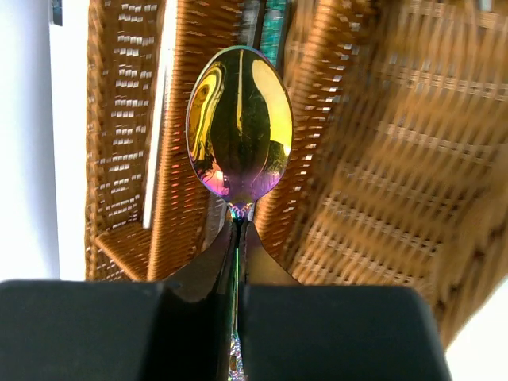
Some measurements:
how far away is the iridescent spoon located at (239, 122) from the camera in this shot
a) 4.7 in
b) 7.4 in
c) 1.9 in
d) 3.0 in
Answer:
a) 4.7 in
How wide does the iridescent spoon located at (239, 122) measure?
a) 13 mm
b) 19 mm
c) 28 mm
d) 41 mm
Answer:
d) 41 mm
